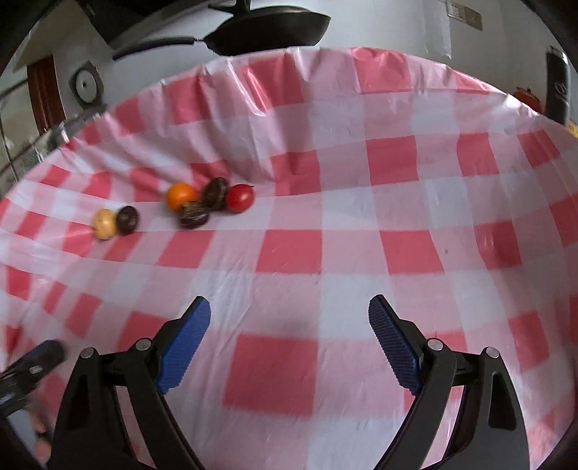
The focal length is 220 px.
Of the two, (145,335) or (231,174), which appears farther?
(231,174)

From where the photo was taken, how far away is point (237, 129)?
8.45 inches

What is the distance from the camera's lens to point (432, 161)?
19.9cm

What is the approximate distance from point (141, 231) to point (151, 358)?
9.81 inches

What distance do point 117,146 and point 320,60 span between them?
298 millimetres

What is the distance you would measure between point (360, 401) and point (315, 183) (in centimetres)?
22.1

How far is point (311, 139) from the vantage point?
0.221 m

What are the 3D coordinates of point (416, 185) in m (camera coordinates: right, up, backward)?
(0.139, 0.060, -0.212)

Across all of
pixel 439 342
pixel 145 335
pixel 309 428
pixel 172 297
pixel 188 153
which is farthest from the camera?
pixel 188 153

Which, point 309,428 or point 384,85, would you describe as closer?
point 309,428

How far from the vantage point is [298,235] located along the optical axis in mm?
216

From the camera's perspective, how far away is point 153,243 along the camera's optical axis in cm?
23.1

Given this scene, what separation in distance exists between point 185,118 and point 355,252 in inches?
9.24

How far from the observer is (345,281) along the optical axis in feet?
0.565

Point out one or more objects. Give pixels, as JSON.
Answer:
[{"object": "black pan", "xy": [267, 30]}]

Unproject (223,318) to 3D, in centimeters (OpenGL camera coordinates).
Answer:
(-5.1, -6.0, -15.7)

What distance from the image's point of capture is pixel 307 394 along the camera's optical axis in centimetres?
11.2

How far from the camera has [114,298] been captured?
174 millimetres
